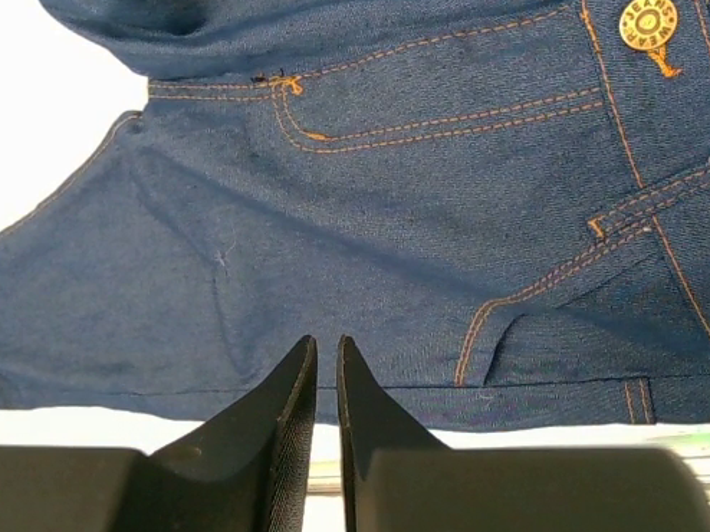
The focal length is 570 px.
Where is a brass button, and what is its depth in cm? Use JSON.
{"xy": [651, 16], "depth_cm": 21.7}
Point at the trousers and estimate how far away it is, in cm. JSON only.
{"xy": [404, 141], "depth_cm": 27.9}
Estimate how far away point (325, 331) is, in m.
0.36
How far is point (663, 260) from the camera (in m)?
0.24
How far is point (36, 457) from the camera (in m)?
0.04
